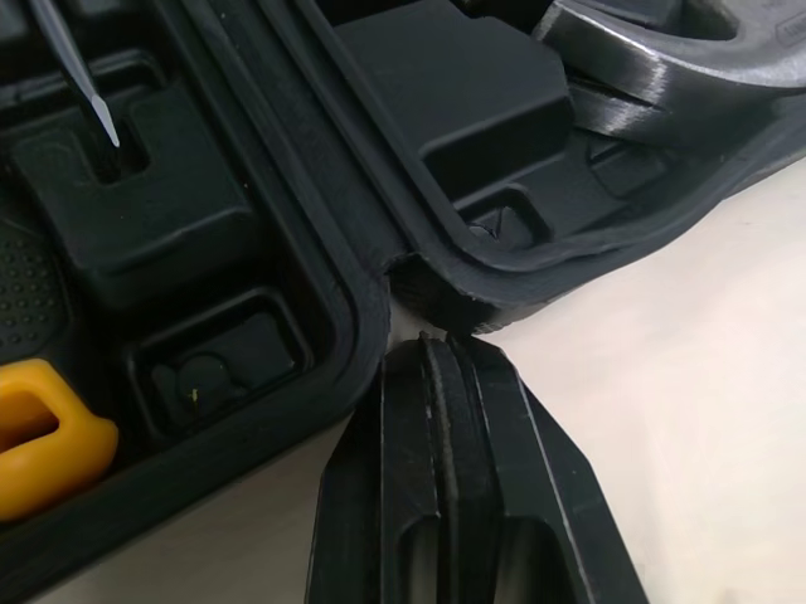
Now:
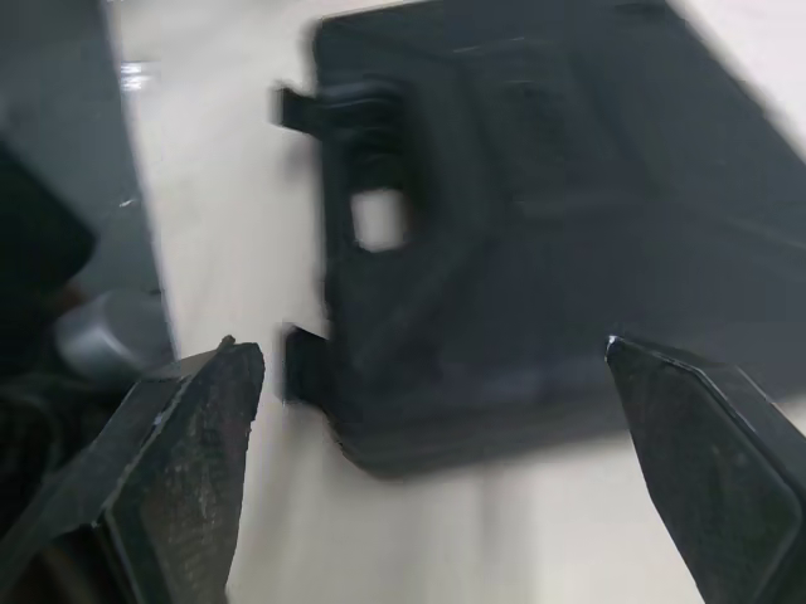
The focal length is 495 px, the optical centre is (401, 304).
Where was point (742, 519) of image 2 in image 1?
on the gripper
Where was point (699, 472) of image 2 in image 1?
on the gripper
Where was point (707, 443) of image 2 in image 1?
on the gripper
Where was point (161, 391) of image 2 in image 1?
on the gripper
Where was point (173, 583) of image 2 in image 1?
on the gripper
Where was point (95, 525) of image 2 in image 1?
on the gripper
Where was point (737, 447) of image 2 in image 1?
on the gripper
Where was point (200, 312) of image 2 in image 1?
out of view
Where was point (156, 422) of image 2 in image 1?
on the gripper
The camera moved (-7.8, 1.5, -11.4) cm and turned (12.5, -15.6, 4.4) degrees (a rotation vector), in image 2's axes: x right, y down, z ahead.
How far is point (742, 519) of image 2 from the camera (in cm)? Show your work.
In image 1: it moves with the camera, so can't triangulate
Depth ≈ 6.1 cm
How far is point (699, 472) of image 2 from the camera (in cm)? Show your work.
In image 1: it moves with the camera, so can't triangulate
Depth ≈ 7.0 cm
